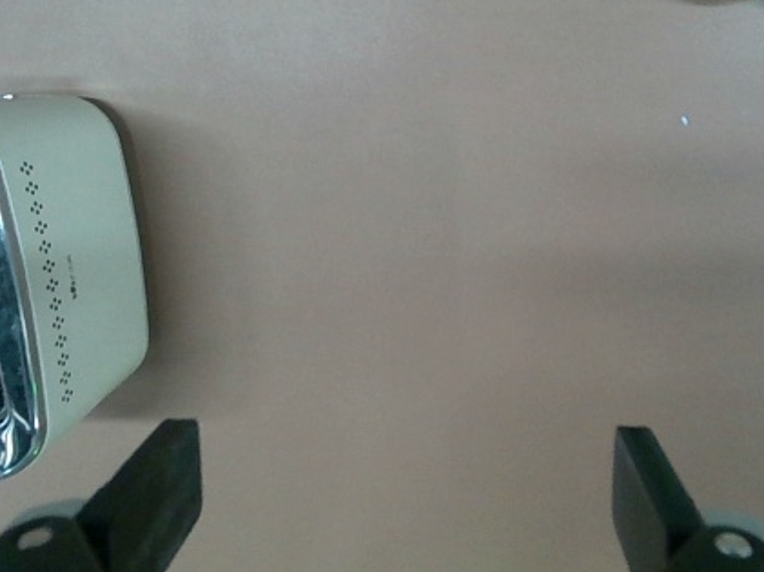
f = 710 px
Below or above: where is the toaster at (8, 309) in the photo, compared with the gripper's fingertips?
Above.
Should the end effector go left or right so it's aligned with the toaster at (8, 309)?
Left.
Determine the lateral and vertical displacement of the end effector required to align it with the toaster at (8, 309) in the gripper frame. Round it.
Left 27 centimetres, then down 3 centimetres.
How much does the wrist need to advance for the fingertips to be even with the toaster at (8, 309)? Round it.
Around 27 centimetres.
